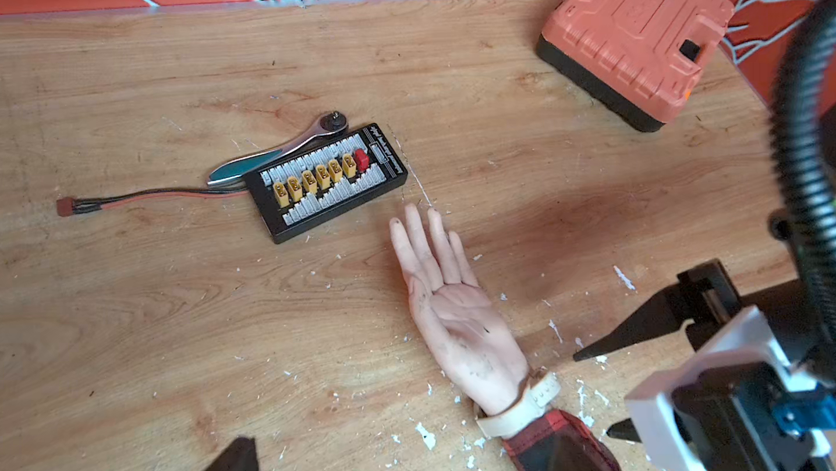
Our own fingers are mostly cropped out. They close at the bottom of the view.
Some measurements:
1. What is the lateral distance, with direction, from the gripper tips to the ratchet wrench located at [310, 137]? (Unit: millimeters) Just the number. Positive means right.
-96
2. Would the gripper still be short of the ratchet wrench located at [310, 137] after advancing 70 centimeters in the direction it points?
Nope
